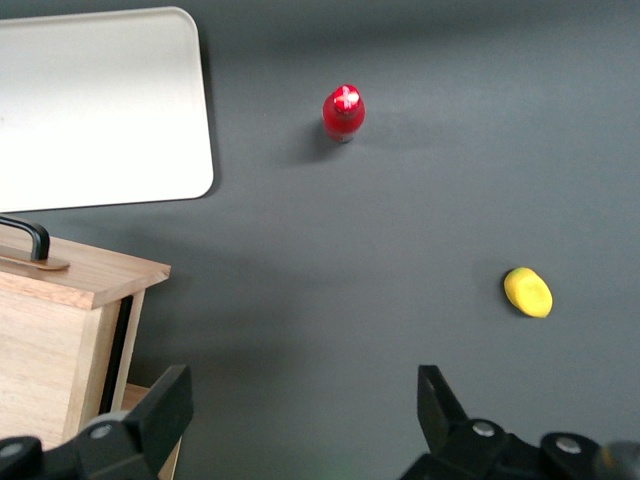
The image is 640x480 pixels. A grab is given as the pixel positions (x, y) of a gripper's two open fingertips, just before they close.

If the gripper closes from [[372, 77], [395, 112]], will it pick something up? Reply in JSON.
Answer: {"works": false, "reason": "misses"}

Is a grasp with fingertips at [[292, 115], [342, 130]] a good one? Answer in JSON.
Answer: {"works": false, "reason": "slips"}

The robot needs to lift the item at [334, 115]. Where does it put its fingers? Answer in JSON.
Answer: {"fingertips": [[318, 102], [368, 118]]}

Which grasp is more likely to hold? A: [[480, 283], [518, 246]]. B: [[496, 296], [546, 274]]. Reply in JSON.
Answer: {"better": "B", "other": "misses"}

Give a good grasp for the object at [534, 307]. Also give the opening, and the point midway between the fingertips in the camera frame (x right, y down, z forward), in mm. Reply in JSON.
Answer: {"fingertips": [[522, 262], [525, 316]], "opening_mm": 89, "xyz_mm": [314, 78, 604]}

